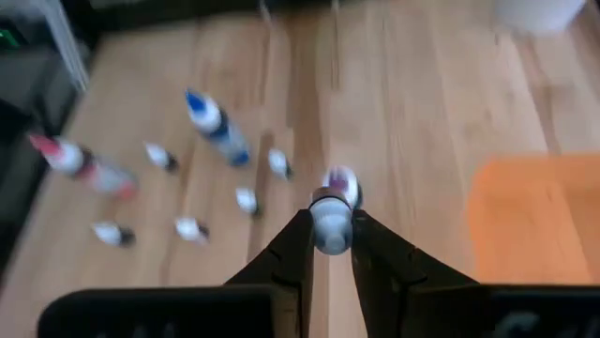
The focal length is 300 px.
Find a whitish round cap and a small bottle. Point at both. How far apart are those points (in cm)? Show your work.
Whitish round cap: pixel (330, 210), depth ≈ 10.4 cm
Small bottle: pixel (216, 127), depth ≈ 30.4 cm
Gap across the image ≈ 11.2 cm
Depth gap = 30.4 - 10.4 = 20.0 cm
Distance = sqrt(gap across the image^2 + depth gap^2) = sqrt(11.2^2 + 20.0^2) = 22.9 cm
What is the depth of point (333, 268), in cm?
30.0
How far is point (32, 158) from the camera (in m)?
0.443
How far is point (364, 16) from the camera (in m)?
0.428
